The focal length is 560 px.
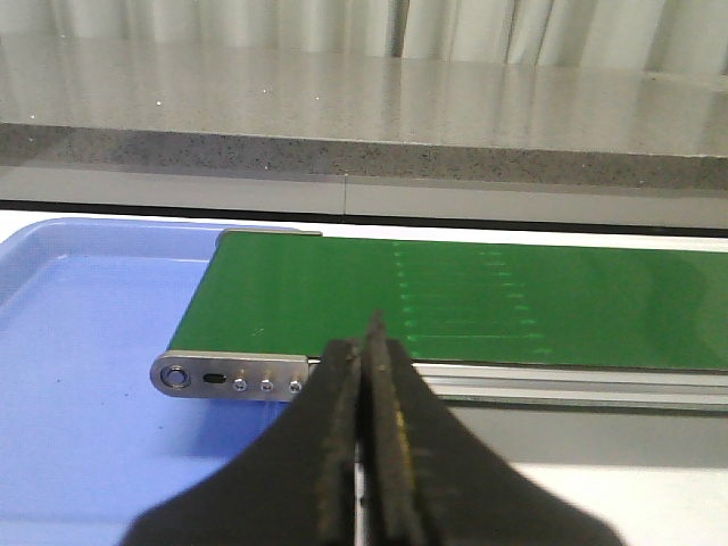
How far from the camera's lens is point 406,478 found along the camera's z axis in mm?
69

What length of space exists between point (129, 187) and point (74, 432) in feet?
1.09

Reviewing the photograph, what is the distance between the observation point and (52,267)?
0.49 m

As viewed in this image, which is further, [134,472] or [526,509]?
[134,472]

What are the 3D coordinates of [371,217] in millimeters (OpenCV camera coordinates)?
(7, -34, 633)

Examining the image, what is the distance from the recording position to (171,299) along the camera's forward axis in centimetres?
46.0

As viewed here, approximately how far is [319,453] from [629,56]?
1.25 meters

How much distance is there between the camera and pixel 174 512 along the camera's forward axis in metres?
0.06

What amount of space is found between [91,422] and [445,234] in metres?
0.39

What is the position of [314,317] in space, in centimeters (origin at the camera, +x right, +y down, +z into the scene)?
(-3.0, 4.2, 33.5)

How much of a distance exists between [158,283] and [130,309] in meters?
0.04

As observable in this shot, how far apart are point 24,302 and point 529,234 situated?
485 millimetres

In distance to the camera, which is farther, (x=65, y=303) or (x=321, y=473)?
(x=65, y=303)

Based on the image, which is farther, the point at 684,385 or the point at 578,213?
the point at 578,213

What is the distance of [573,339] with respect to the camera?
1.078ft

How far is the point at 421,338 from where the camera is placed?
1.055 feet

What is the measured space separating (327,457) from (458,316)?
0.918 ft

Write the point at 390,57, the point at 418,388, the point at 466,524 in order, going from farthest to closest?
the point at 390,57
the point at 418,388
the point at 466,524

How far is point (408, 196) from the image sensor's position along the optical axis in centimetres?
61.9

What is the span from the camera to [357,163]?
59.0cm

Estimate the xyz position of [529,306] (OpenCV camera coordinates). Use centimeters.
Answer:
(10.6, 3.8, 35.9)

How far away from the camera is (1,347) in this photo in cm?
39.5

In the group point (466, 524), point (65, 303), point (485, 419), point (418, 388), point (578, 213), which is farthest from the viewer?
point (578, 213)
